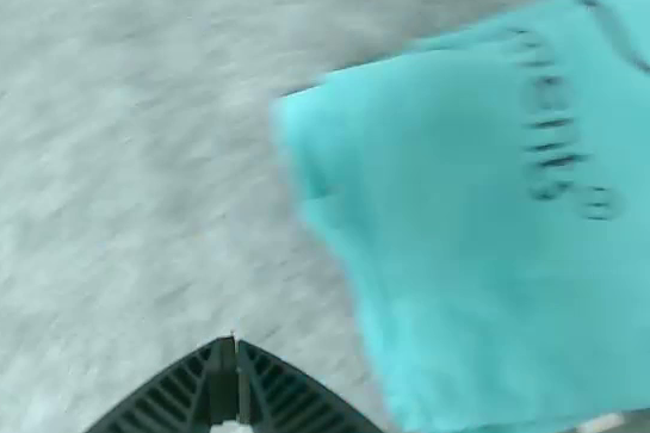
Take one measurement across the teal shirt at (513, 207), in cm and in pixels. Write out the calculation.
Physical size: about 14.7 cm
Endpoints: (452, 32), (588, 418)
Size in the image = sqrt((588 - 452)^2 + (418 - 32)^2) = 409 px
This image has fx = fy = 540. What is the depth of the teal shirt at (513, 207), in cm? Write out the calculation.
Depth = focal length * physical size / size in the image = 540 * 14.7 / 409 = 19.4 cm
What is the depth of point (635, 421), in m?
0.199
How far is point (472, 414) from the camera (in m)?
0.190
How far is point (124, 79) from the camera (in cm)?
22.9
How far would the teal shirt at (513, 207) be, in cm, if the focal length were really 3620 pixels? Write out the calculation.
Depth = focal length * physical size / size in the image = 3620 * 14.7 / 409 = 130.1 cm
